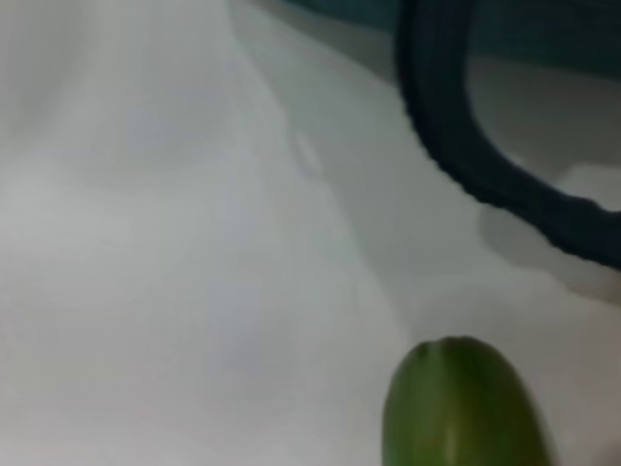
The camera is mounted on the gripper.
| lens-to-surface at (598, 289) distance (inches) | 10.4 |
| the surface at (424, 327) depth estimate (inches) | 10.3 |
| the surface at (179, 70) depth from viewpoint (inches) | 11.6 |
